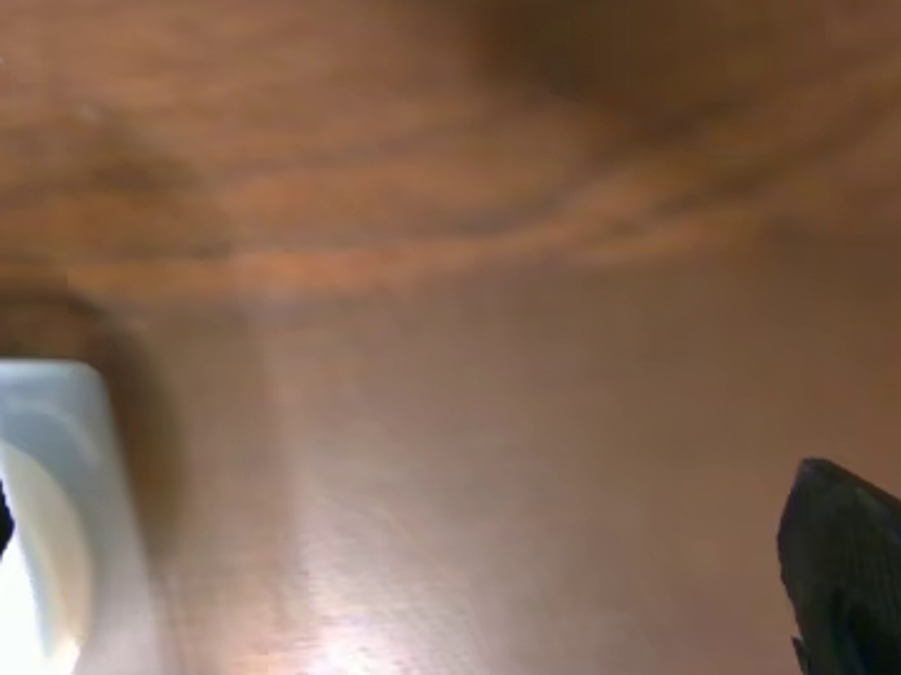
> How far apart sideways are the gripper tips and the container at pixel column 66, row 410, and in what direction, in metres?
0.110 metres to the left
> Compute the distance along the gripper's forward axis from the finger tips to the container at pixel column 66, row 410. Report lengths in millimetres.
~156 millimetres
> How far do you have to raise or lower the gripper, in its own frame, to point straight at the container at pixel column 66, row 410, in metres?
0.105 metres down
